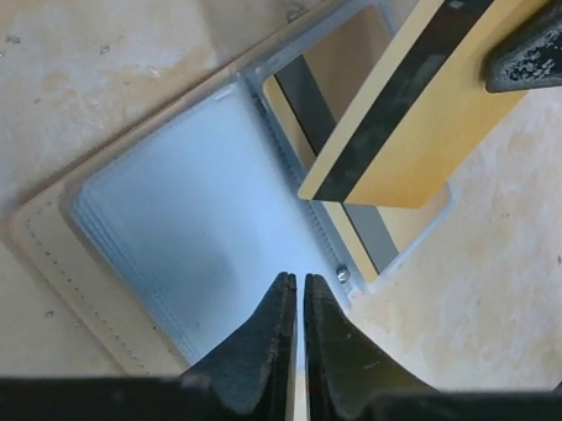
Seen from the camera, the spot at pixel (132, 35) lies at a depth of 15cm.
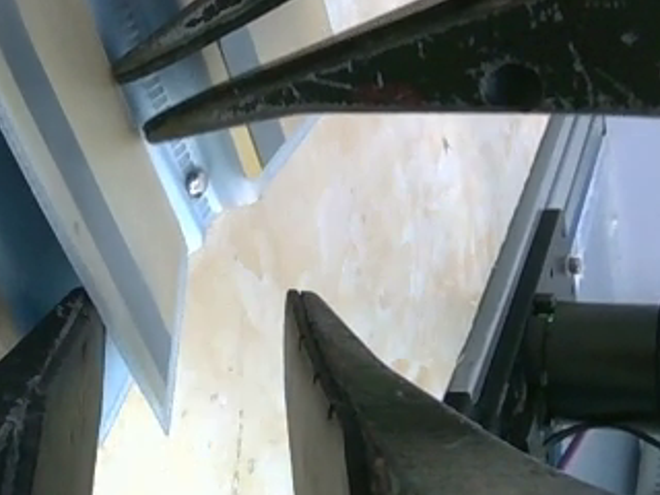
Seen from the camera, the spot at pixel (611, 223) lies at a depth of 75cm.
